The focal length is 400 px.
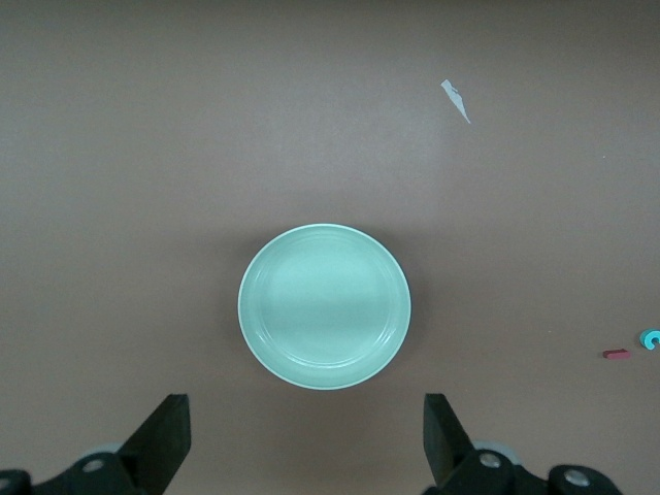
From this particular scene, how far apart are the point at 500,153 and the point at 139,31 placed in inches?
16.72

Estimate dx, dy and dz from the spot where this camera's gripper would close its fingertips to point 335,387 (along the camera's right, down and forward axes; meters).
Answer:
(0.013, 0.099, 0.311)

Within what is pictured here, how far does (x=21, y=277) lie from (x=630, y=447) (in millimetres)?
795

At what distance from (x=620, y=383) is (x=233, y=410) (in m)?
0.49

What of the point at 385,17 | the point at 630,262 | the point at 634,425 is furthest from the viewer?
the point at 634,425

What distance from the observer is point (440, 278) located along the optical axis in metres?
0.48

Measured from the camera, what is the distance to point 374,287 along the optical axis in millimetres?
474

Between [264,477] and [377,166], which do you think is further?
[264,477]

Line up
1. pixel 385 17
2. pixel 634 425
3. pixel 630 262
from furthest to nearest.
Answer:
pixel 634 425 → pixel 630 262 → pixel 385 17

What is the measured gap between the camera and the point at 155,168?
46.1 cm

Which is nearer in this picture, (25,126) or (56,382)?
(25,126)

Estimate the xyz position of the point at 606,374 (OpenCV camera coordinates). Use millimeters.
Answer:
(341, 153, 494)

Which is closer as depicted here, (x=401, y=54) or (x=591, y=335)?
(x=401, y=54)

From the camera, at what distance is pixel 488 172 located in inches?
17.98

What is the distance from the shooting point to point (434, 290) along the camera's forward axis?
480mm

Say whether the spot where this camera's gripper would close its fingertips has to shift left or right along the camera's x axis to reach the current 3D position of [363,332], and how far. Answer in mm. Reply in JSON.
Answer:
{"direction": "right", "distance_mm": 47}

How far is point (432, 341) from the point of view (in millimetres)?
491

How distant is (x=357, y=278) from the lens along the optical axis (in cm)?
47.3

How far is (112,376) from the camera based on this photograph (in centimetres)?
50.5

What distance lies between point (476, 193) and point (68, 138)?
475 mm

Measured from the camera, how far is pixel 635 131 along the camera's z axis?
0.45 meters

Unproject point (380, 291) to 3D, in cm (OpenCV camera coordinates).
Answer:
(5.5, 4.7, 47.4)

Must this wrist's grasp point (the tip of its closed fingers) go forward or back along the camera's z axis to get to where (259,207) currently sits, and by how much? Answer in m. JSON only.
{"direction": "forward", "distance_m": 0.303}

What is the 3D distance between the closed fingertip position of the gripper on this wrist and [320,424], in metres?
0.38

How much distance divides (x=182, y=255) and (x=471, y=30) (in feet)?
1.36

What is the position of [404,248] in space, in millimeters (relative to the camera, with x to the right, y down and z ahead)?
(84, -5, 473)

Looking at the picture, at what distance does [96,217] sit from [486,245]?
463mm
